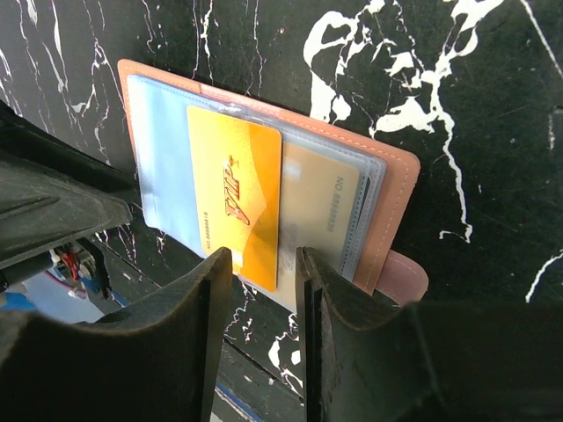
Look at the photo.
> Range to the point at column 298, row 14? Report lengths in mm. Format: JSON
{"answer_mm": 120}
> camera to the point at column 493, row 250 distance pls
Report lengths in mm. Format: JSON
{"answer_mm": 115}
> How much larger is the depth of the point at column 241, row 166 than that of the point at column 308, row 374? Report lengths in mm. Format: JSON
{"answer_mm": 38}
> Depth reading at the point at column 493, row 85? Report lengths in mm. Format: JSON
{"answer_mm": 96}
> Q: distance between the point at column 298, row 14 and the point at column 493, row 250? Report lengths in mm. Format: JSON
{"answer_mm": 105}
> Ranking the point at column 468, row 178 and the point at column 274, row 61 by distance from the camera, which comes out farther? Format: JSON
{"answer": "point at column 274, row 61"}
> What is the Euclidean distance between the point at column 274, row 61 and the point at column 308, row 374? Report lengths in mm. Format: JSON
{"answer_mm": 114}
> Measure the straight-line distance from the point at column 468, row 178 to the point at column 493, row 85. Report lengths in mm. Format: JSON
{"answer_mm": 28}
